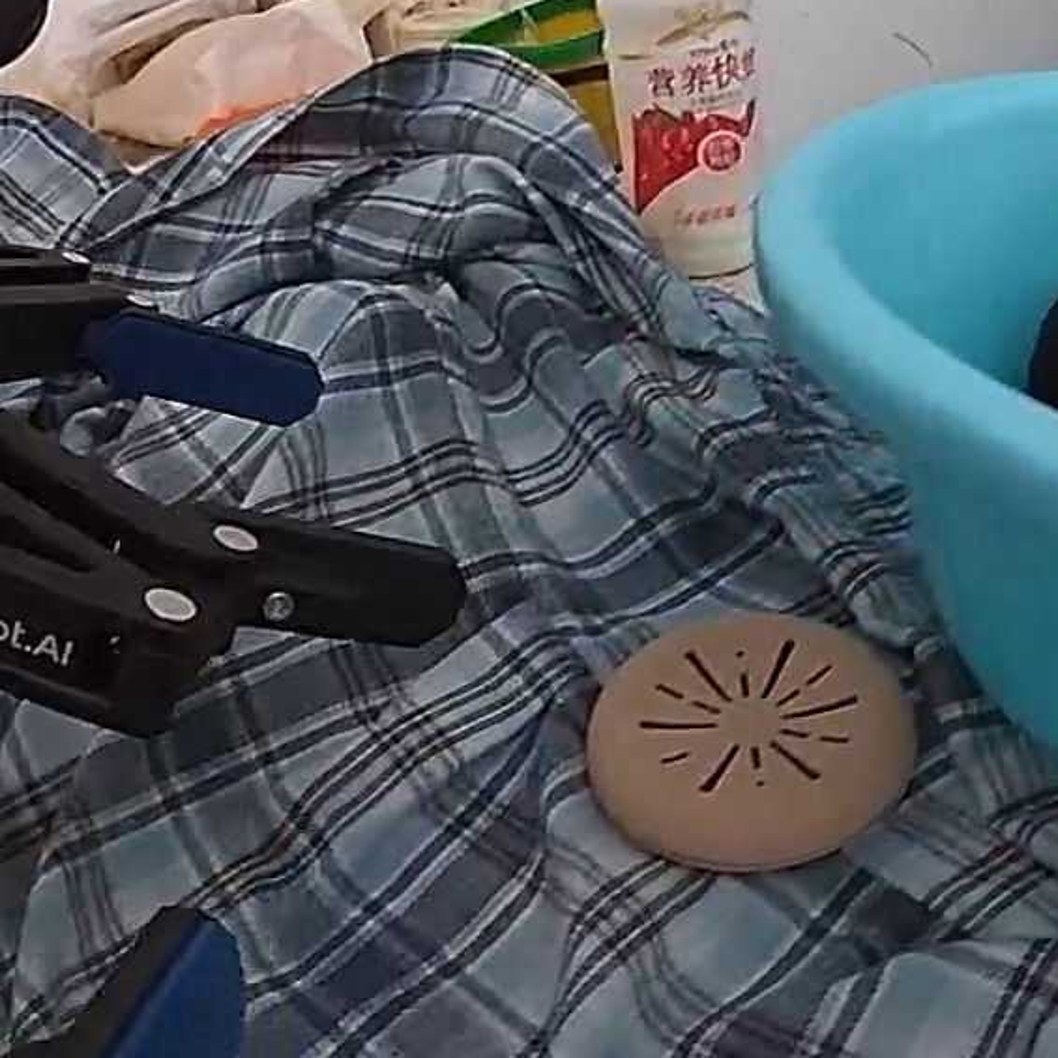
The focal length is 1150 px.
**With equal real widths, which would appear wider in the image: the red-capped drink bottle at (682,62) or the round tan disc?
A. the red-capped drink bottle B. the round tan disc**
B.

**If they were exactly equal in size, which would fill more of the frame: the round tan disc or the red-capped drink bottle at (682,62)?
A. the round tan disc B. the red-capped drink bottle**
A.

**On a centred gripper, which side is a bumper pad against the round tan disc least needed, left or right?
A. right B. left**
B.

